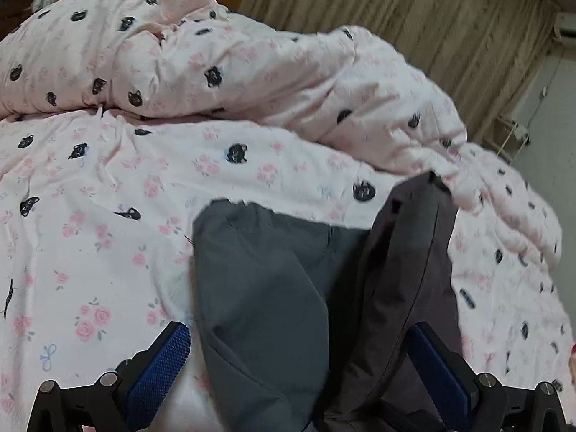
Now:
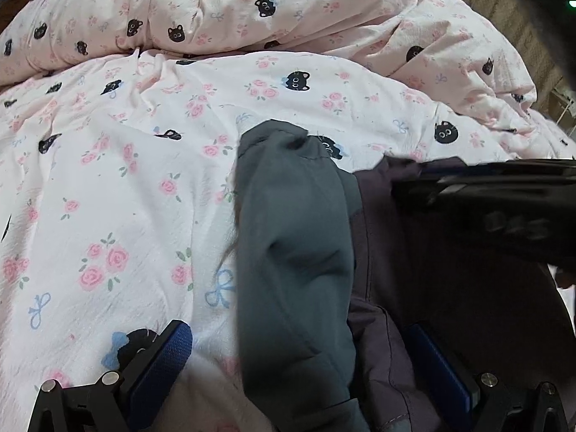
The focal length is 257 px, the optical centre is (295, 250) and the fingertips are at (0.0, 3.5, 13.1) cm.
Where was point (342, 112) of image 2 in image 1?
[273, 183]
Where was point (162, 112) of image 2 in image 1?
[124, 189]
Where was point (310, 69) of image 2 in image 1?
[248, 141]
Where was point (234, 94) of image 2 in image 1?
[183, 169]
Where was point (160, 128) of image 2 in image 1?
[123, 205]
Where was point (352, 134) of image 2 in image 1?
[281, 203]
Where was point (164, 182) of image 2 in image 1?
[135, 255]
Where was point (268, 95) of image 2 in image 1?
[212, 171]
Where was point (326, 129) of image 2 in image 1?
[259, 199]
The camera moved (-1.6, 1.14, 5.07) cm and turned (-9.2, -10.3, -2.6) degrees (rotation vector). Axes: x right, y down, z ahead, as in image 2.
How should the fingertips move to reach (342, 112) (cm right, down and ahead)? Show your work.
Match in image 1: (273, 183)
Lens distortion: too large to triangulate
Depth ≈ 21.6 cm
Right of the camera ≈ 4.5 cm
Down from the camera ≈ -13.1 cm
Offset = (right, down, depth) - fingertips = (4.5, -13.1, 21.6) - (0.0, 3.5, 13.1) = (4.5, -16.6, 8.5) cm
Between the fingers? no
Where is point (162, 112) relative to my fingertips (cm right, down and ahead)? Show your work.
Match in image 1: (124, 189)
Lens distortion: too large to triangulate
Depth ≈ 16.6 cm
Right of the camera ≈ -10.8 cm
Down from the camera ≈ -11.2 cm
Offset = (right, down, depth) - fingertips = (-10.8, -11.2, 16.6) - (0.0, 3.5, 13.1) = (-10.8, -14.7, 3.5) cm
Between the fingers? no
